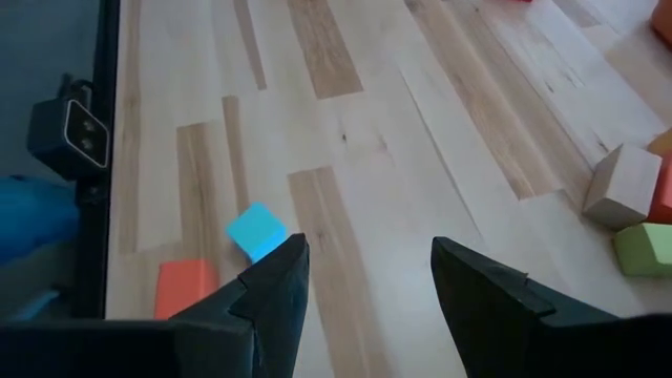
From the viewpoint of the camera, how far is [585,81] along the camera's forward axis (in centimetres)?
34.5

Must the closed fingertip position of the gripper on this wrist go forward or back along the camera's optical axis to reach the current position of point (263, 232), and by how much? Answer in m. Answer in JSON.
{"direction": "forward", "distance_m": 0.118}

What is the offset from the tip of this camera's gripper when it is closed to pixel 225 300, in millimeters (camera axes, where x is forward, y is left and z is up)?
(-45, 32, -2)

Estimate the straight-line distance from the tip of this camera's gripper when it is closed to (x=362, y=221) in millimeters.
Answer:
158

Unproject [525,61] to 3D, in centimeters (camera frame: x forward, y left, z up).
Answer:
(35.8, -19.7, 13.8)

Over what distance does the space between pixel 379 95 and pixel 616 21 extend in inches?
12.19

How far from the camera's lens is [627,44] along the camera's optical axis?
1.227 feet

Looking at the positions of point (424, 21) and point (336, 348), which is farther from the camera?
point (424, 21)

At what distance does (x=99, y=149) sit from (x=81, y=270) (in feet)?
0.311

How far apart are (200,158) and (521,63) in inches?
13.24

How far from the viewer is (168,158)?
0.293m

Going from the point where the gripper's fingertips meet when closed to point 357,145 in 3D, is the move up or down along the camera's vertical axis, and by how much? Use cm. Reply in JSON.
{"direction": "up", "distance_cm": 5.9}

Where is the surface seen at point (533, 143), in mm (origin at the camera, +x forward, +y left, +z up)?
(305, -175, 43)

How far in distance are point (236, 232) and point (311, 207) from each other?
66 mm

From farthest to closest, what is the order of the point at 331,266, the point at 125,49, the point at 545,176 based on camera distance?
the point at 125,49 > the point at 545,176 > the point at 331,266

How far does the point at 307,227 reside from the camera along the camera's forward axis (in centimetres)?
26.3

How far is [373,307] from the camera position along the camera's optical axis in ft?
0.770

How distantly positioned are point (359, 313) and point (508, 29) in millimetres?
354

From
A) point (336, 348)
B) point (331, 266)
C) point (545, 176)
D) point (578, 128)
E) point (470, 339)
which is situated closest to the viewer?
point (470, 339)

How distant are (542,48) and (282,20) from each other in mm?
289

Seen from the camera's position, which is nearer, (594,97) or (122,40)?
(594,97)

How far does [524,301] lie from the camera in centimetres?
6.2

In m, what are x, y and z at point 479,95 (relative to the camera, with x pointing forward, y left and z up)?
(0.333, -0.137, 0.094)

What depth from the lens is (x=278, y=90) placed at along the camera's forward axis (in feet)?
1.090

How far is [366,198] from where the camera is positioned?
27.6 centimetres

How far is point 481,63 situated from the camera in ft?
1.167
